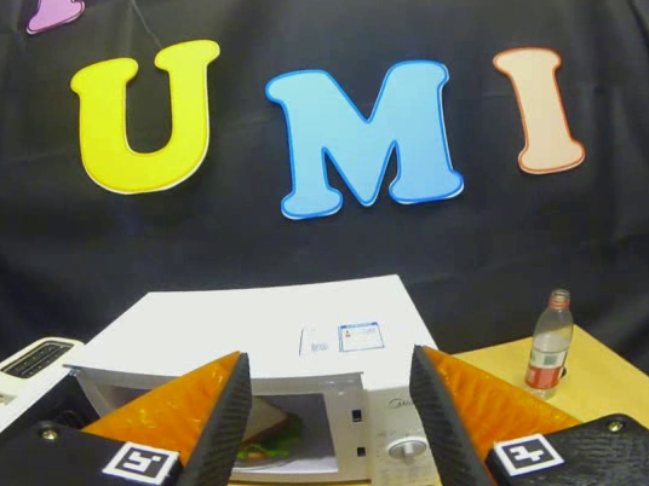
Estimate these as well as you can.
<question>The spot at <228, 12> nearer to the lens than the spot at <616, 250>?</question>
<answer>Yep.</answer>
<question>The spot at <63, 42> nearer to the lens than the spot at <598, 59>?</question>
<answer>Yep.</answer>
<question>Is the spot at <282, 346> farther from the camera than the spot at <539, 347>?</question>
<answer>Nope.</answer>
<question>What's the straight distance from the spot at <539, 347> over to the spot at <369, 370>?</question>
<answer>Straight-line distance, the spot at <539, 347> to the spot at <369, 370>: 33.5 cm.</answer>
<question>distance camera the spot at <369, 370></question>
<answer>The picture puts the spot at <369, 370> at a depth of 35.2 cm.</answer>
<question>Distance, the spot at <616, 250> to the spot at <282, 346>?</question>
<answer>The segment joining the spot at <616, 250> and the spot at <282, 346> has a length of 81.4 cm.</answer>
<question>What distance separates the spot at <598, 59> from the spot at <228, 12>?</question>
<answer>The actual distance between the spot at <598, 59> and the spot at <228, 12> is close to 87.0 cm.</answer>
